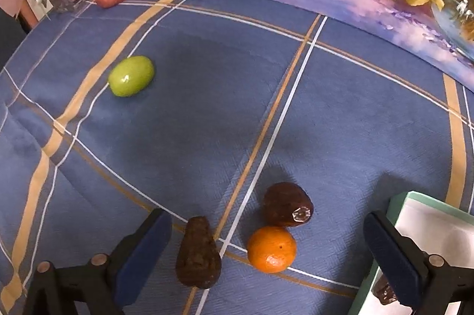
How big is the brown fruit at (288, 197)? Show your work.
Actual size ~ 3.1 cm
Edges: (286, 226), (290, 182)
Apparent size = sqrt((290 - 286)**2 + (226 - 182)**2) = 44 px
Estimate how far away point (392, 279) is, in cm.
7.0
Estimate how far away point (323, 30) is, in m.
0.259
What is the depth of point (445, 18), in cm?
19.5
